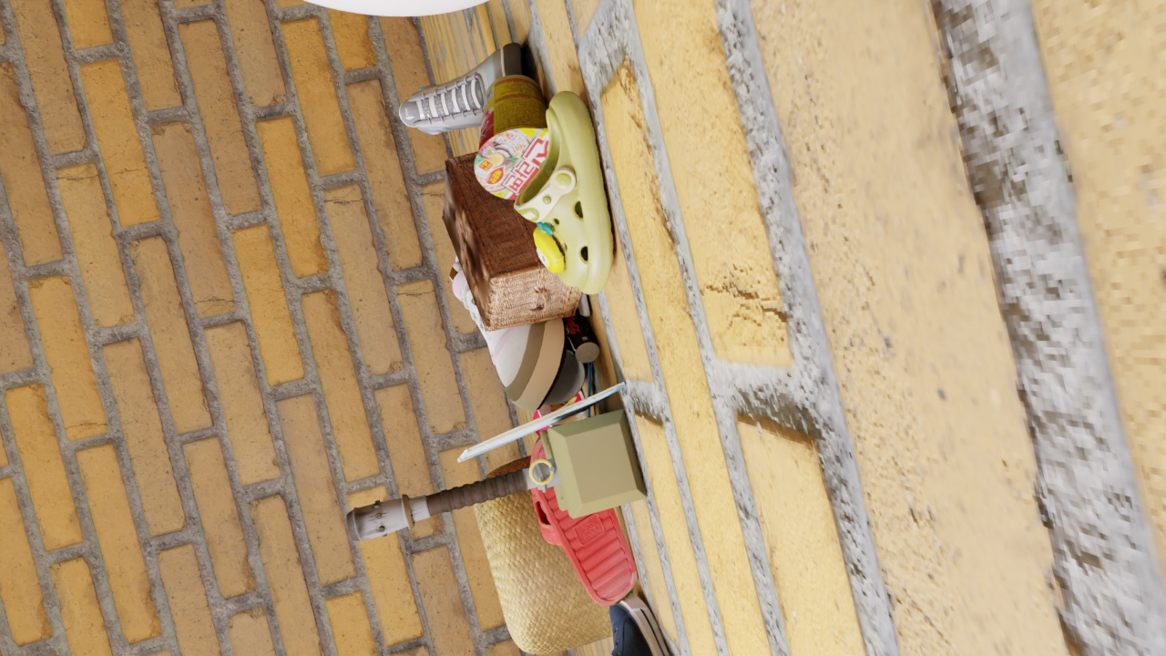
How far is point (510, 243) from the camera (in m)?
0.907
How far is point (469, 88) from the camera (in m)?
1.010
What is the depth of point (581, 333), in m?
0.989
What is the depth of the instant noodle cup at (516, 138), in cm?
91.1
